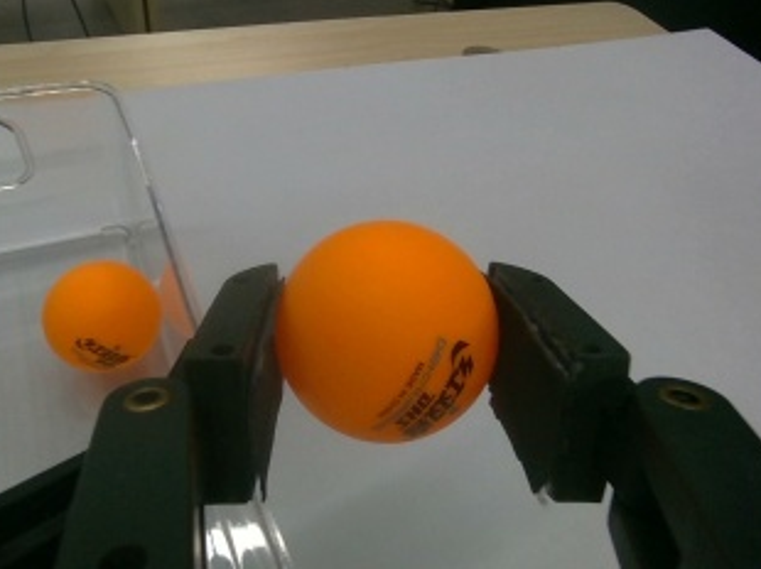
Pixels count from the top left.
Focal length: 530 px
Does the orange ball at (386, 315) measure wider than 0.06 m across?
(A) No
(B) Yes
(A) No
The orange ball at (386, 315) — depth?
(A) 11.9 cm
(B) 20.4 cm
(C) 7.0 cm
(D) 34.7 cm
(C) 7.0 cm
